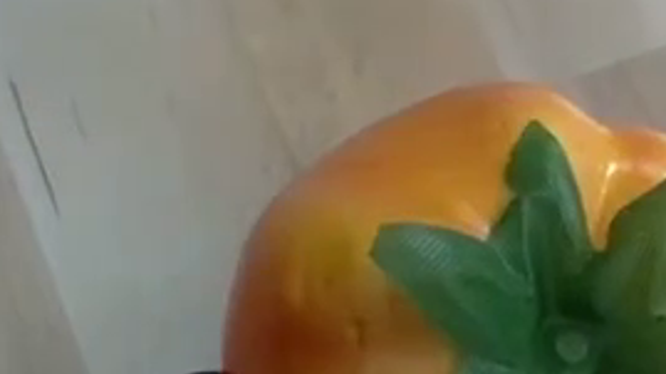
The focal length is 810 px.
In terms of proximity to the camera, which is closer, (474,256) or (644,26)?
(474,256)

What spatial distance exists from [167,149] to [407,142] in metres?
0.070

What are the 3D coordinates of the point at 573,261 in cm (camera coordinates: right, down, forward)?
(2.6, 0.8, 8.5)

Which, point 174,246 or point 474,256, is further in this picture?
point 174,246

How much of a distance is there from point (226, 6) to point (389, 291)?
9.3cm

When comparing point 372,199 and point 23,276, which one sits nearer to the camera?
point 372,199

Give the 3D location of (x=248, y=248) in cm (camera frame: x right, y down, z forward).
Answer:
(-1.0, 0.8, 10.0)

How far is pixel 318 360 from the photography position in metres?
0.086

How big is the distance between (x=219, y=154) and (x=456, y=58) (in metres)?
0.049

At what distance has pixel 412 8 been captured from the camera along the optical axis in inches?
6.42

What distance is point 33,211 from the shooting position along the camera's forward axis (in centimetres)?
15.1

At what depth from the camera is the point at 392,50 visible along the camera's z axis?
160mm

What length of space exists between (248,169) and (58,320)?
1.65 inches

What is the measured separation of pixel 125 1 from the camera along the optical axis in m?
0.163

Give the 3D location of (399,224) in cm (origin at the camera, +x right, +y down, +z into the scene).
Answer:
(0.7, 0.4, 8.6)

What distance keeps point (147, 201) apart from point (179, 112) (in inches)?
0.70

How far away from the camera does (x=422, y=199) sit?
9.0 centimetres

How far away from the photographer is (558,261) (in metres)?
0.085

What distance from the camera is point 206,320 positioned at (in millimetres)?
145

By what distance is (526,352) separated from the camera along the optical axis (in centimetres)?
8.3
